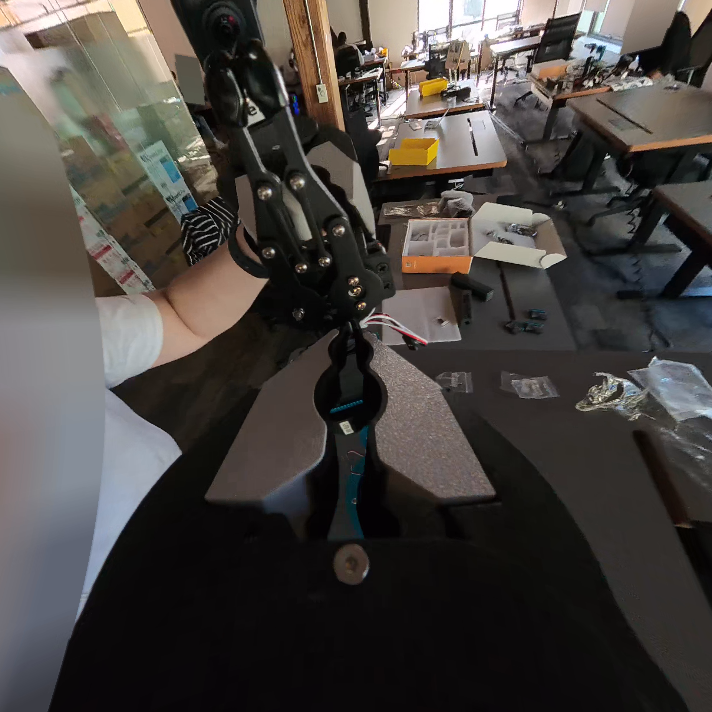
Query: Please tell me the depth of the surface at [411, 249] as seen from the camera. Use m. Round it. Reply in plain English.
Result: From where the picture was taken, the surface at [411, 249] is about 1.38m away.
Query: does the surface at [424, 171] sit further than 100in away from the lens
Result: No.
